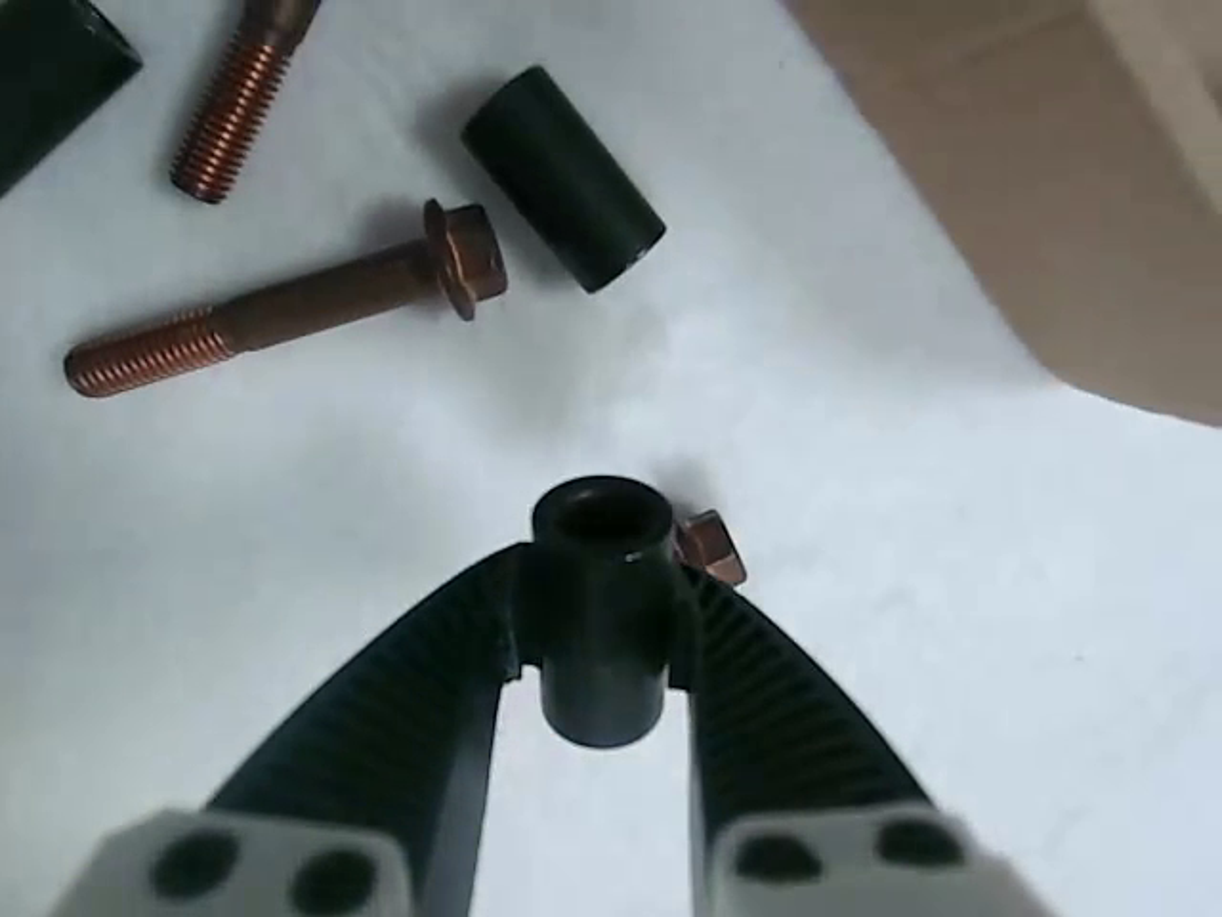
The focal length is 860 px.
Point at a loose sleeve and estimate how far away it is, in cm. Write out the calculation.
Pixel: (562, 178)
Endpoints: (494, 95), (633, 264)
Span in pixels = √((633 − 494)² + (264 − 95)²) = 219 px
Real span ≈ 3.3 cm
Depth = focal length × real span ÷ span in pixels = 860 × 3.3 ÷ 219 = 13.0 cm
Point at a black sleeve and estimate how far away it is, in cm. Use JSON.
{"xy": [602, 606], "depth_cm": 11.2}
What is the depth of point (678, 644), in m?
0.120
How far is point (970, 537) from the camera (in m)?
0.173
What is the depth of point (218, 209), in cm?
14.2
